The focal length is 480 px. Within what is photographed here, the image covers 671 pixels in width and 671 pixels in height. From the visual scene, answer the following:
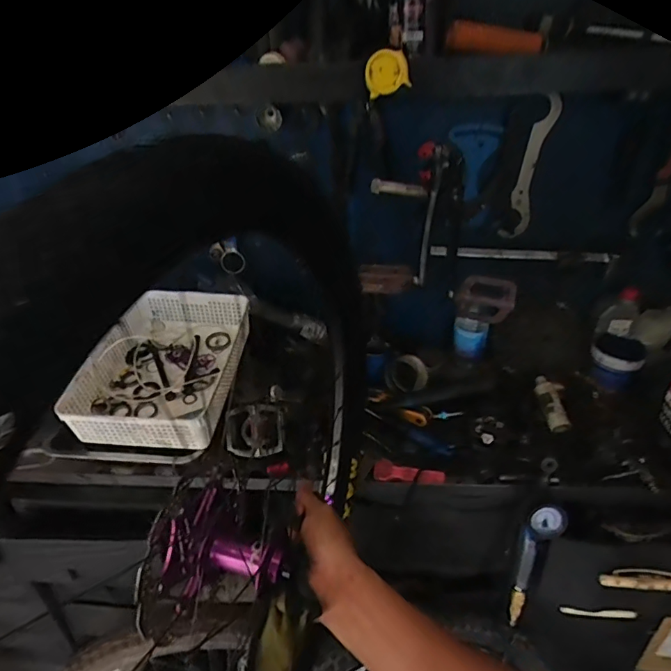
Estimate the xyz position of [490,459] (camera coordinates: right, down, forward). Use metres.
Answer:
(0.273, 0.219, 0.848)

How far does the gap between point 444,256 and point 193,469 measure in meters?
0.591

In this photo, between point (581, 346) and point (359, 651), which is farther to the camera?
point (581, 346)

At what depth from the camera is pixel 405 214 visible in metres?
0.955

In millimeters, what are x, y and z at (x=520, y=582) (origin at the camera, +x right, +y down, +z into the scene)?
(314, 417, 815)

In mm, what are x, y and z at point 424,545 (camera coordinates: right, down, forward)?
(176, 413, 947)

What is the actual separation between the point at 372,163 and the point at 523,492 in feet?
2.179

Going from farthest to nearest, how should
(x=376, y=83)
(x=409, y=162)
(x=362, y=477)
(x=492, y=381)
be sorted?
(x=492, y=381), (x=409, y=162), (x=362, y=477), (x=376, y=83)

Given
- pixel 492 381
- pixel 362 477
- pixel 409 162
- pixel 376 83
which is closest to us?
pixel 376 83

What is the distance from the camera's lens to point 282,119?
2.960 feet

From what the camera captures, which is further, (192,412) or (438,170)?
(192,412)

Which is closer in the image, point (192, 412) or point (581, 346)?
point (192, 412)

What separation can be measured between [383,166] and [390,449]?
0.544 metres

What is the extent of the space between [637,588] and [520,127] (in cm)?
82.4

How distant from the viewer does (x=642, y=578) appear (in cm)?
76.9

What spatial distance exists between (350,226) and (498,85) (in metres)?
0.382

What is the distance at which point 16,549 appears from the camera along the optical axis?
99.1 cm

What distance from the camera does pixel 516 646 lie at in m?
0.900

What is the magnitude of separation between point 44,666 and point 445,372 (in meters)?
1.269

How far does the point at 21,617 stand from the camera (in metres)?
1.117

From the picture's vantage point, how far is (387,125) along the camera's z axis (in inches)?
34.89

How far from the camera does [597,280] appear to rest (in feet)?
3.397

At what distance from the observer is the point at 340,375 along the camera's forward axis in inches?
28.16
